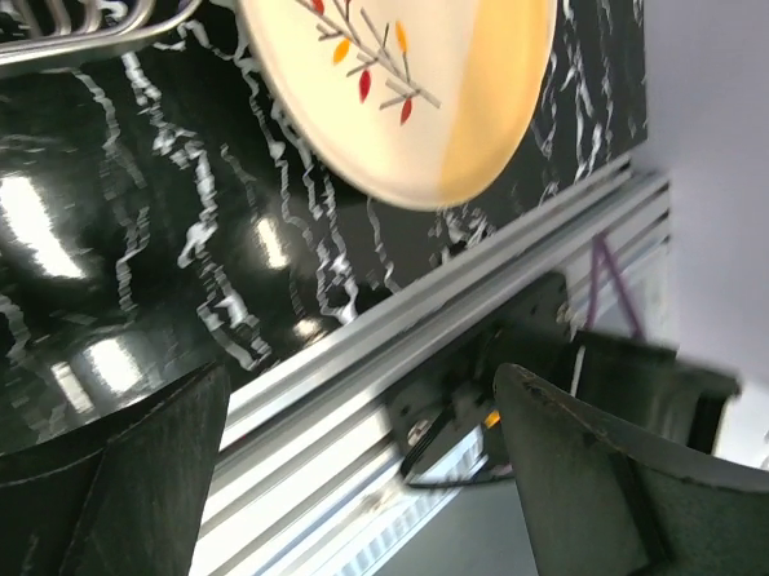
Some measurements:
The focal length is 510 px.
Prompt: If this photo were rotated 360 degrees, which side would the dish rack at (69, 32) be on, left or right?
1. right 2. left
Response: 2

Prompt: Is the dish rack at (69, 32) closer to the image's right edge than to its left edge?
1. yes 2. no
Response: 2

